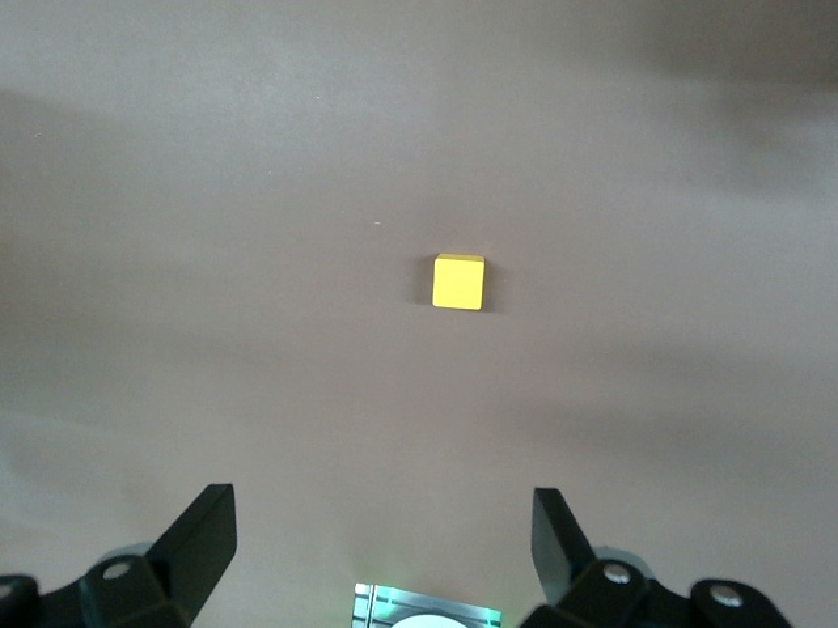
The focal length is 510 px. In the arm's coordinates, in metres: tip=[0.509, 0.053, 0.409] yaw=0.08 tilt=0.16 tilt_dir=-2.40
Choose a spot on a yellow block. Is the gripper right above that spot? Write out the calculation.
Yellow block: pixel (458, 274)
Spot straight below the gripper: (453, 296)
Offset right in the image ~ 0.005 m
Offset up in the image ~ 0.024 m
Image right, in the arm's axes = (cos(yaw), sin(yaw)) = (cos(0.08), sin(0.08)) = (0.997, 0.080)
Image up, in the arm's axes = (-sin(yaw), cos(yaw)) = (-0.080, 0.997)
Move = offset right * image right + offset up * image up = 0.005 * (0.997, 0.080) + 0.024 * (-0.080, 0.997) = (0.003, 0.024) m
Goal = tip + move = (0.509, 0.053) + (0.003, 0.024) = (0.512, 0.077) m
Distance to move = sqrt(0.003**2 + 0.024**2) = 0.024 m
Lined up (within 0.02 m)? 0.024 >= 0.02, so no
